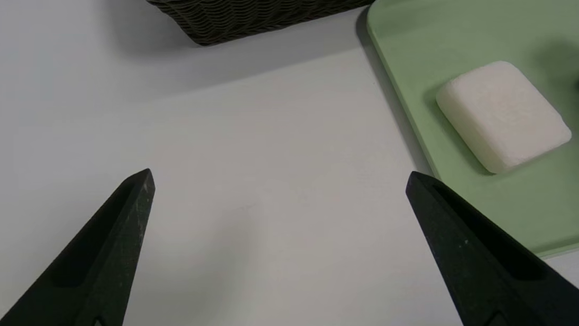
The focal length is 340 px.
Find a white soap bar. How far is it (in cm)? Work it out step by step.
Position in the image: (502, 113)
Endpoints: (469, 70), (535, 158)
Size in pixels = √((535 − 469)² + (158 − 70)²) = 110 px
Physical size ≈ 8.5 cm
Depth = focal length × physical size / size in pixels = 340 × 8.5 / 110 = 26.3 cm
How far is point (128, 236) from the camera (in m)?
0.096
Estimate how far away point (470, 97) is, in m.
0.267
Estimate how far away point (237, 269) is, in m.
0.270
